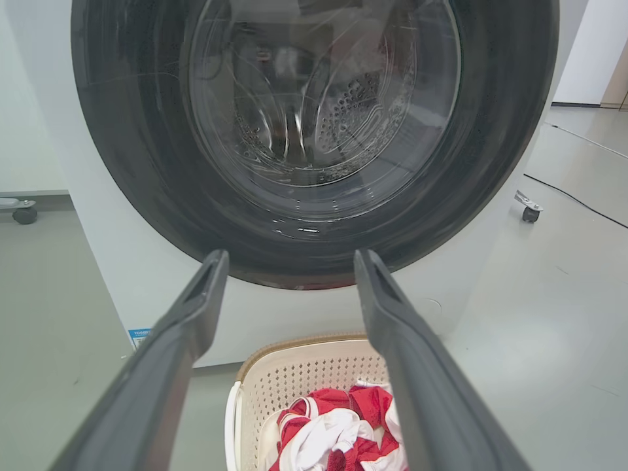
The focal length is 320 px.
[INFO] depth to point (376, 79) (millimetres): 401
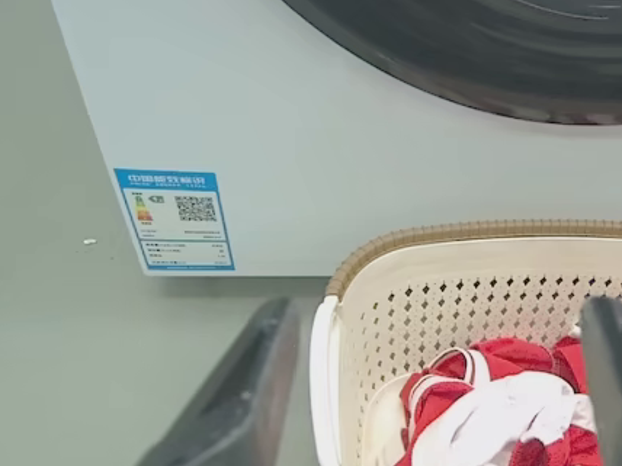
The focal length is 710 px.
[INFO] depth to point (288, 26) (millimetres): 451
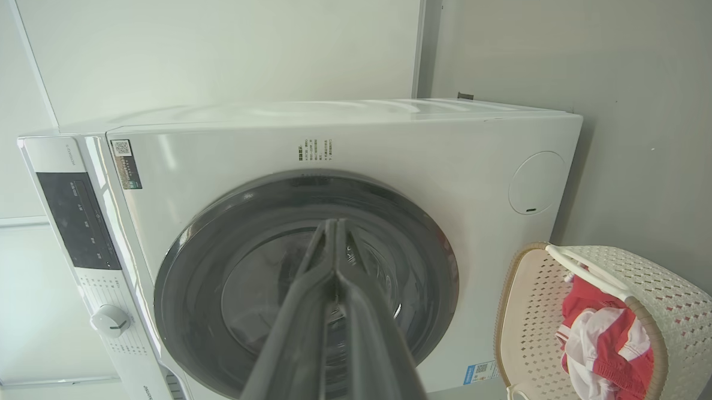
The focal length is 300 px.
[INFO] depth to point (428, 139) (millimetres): 443
